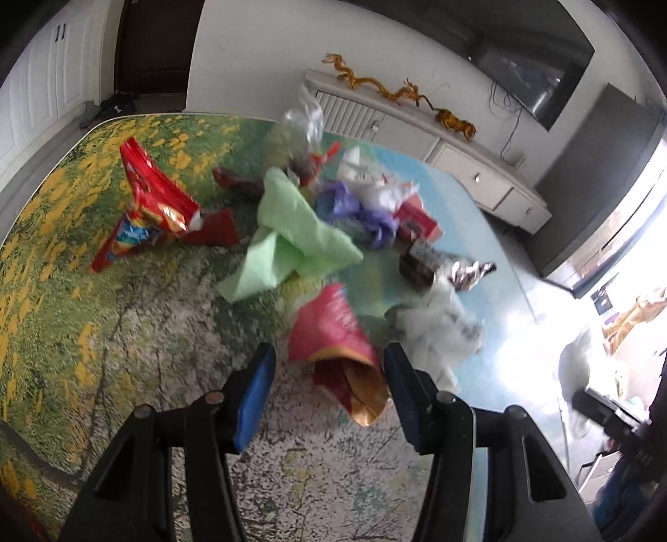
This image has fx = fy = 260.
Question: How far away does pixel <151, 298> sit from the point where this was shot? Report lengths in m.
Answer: 0.121

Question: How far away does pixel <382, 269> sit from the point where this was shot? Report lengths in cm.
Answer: 19.1

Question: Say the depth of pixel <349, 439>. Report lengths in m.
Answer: 0.116

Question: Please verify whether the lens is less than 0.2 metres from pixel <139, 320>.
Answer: Yes.

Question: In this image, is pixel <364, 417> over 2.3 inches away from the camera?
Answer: Yes.

